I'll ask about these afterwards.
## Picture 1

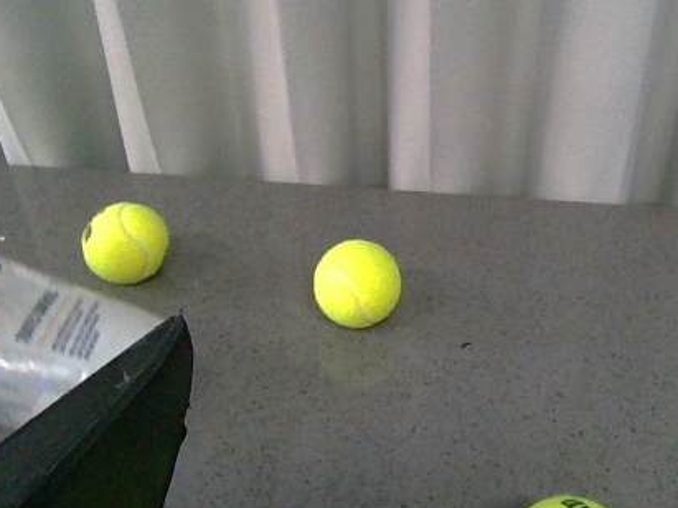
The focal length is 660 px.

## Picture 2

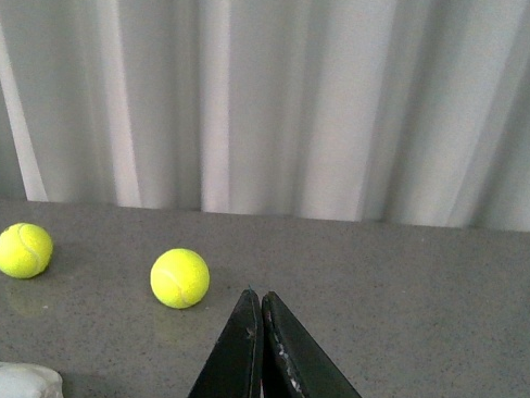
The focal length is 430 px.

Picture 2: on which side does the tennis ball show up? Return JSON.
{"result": "left"}
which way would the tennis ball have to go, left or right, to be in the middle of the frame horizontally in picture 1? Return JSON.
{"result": "right"}
